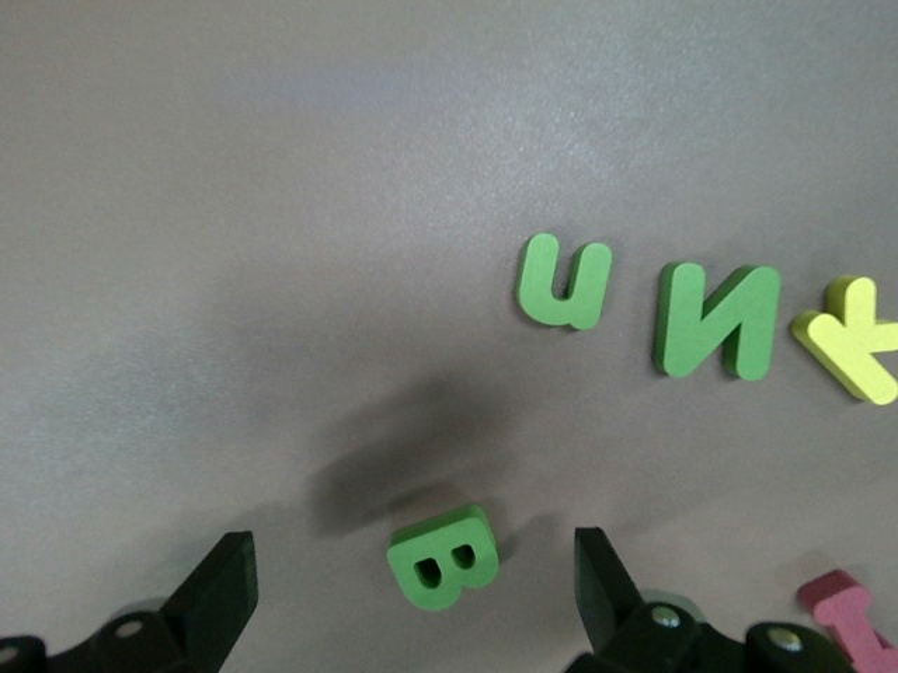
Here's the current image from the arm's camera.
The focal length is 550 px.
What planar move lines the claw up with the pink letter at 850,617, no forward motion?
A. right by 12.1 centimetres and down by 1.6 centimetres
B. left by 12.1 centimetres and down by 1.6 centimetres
A

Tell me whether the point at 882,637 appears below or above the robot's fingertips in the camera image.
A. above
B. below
B

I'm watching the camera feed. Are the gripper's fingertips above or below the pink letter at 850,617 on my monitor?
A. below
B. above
B

